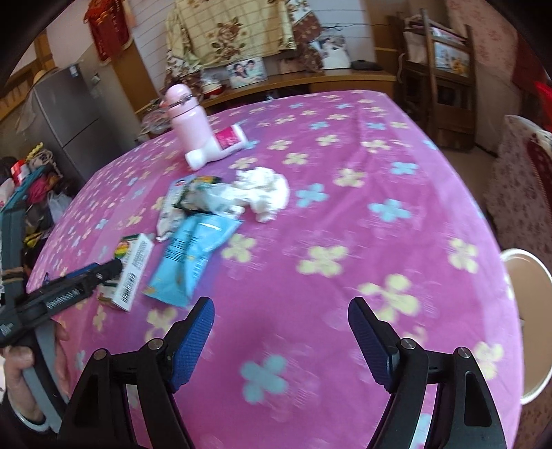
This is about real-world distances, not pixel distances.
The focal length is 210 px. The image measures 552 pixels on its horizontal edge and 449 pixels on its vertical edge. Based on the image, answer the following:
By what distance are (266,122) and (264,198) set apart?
31.9 centimetres

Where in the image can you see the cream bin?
[528, 328]

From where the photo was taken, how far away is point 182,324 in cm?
8.4

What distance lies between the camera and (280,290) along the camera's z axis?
0.181 metres

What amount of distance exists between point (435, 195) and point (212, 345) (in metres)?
0.290

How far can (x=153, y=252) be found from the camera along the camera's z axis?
0.830ft

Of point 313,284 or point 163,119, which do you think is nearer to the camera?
point 313,284

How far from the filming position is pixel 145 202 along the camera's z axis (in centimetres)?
35.1

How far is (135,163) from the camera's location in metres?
0.565

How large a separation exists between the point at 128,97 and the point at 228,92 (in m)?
1.090

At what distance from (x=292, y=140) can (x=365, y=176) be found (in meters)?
0.165

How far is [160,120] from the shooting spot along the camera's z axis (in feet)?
3.744

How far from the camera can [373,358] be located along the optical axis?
7.4cm

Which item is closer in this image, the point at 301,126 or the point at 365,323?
the point at 365,323

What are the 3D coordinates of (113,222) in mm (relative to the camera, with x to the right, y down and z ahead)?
(-350, -49, 352)

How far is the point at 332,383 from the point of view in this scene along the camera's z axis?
125 mm

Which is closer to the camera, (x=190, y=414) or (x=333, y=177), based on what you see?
(x=190, y=414)

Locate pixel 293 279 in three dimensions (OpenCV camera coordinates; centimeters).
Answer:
(1.3, 3.0, 18.4)
